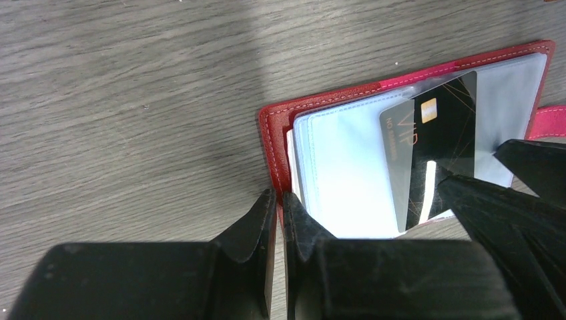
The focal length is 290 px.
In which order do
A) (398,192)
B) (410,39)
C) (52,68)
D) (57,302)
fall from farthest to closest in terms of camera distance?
(398,192)
(410,39)
(52,68)
(57,302)

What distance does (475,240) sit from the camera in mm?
140

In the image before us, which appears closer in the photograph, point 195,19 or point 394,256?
point 394,256

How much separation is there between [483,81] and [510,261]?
8.6 cm

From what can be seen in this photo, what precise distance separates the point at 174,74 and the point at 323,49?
0.062 meters

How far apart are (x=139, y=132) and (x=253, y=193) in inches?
2.35

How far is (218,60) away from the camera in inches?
4.50

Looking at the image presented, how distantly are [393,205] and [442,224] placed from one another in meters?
0.063

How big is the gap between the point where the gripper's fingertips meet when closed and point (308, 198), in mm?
17

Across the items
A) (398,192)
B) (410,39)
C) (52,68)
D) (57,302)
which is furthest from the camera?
(398,192)

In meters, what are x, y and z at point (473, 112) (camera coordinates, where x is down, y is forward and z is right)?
(-0.026, 0.151, 0.101)

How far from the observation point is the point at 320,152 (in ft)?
0.461

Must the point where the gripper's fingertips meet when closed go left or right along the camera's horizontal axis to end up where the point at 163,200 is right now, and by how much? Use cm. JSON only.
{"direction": "left", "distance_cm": 5.4}

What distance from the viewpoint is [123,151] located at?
12.1 cm

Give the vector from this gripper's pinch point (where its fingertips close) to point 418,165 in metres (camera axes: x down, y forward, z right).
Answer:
(-0.016, 0.006, 0.076)

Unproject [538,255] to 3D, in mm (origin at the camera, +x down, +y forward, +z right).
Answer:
(37, 112, 101)

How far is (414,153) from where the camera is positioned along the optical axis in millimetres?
152

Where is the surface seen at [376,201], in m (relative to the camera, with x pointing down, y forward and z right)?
(0.022, 0.160, 0.052)

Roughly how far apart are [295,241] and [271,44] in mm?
79

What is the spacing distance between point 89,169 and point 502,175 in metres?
0.228

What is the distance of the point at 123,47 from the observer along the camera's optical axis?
0.104 meters

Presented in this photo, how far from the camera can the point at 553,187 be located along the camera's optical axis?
0.471 ft

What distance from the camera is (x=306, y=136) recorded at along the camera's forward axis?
0.444ft

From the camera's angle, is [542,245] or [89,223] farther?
[89,223]

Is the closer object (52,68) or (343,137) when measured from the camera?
(52,68)

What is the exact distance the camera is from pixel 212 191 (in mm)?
141

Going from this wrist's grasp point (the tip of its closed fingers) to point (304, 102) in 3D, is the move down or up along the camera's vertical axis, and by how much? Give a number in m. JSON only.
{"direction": "up", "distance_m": 0.045}
